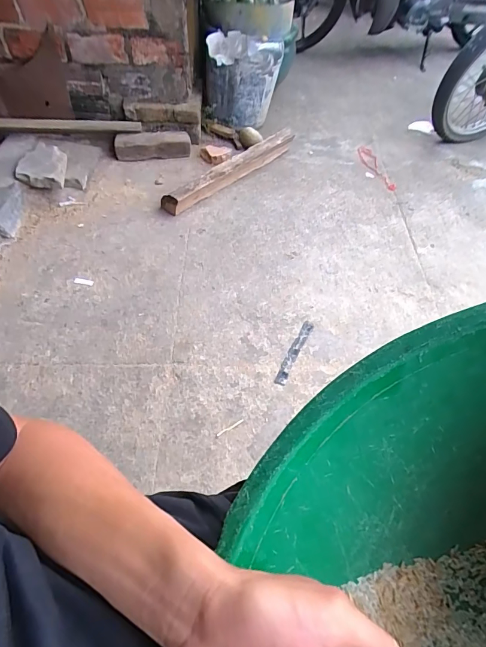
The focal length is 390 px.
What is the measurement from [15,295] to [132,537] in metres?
1.035

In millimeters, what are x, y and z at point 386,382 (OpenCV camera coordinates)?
(105, 44, 286)

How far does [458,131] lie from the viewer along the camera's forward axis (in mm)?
1694

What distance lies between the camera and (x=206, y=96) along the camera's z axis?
5.321 feet

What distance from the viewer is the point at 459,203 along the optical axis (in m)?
1.451

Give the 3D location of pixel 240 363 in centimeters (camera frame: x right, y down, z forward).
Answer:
(-0.7, 10.2, 100.0)

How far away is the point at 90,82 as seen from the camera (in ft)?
4.824

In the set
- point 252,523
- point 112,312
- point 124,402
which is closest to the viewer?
point 252,523

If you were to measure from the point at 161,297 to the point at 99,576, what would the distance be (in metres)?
0.906

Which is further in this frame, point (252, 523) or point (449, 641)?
point (449, 641)

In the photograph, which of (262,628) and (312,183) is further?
(312,183)

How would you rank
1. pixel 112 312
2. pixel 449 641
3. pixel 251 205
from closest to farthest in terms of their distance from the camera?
pixel 449 641
pixel 112 312
pixel 251 205

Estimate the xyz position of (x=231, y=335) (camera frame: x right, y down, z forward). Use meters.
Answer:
(-0.031, 0.033, 1.047)

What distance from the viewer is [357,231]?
1.343 metres

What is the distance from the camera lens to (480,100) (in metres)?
1.559

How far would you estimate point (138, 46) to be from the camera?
4.497ft

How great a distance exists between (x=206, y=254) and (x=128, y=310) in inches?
12.06

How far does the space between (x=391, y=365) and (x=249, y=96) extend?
61.99 inches

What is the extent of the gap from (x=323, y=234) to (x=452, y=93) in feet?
2.620

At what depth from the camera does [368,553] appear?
32.1 centimetres

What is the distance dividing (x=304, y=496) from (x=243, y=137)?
1.578m

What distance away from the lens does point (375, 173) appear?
1555mm
